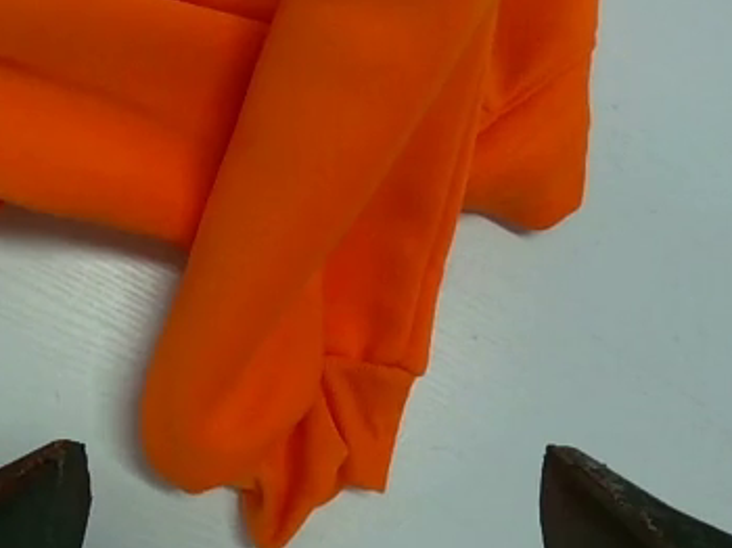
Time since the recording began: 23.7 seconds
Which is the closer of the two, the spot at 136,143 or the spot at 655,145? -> the spot at 136,143
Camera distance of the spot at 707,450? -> Approximately 41.8cm.
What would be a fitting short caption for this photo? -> Bright orange fabric on a white surface
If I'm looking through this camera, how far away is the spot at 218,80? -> Maybe 29.5cm.
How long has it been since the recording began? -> It has been 23.7 seconds since the recording began.
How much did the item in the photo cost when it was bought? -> I can't tell what it cost from the photo.
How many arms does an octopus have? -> An octopus has eight arms.
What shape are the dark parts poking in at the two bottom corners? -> Tapered, like blunt wedges
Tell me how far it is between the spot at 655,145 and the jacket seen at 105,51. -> 27.0cm
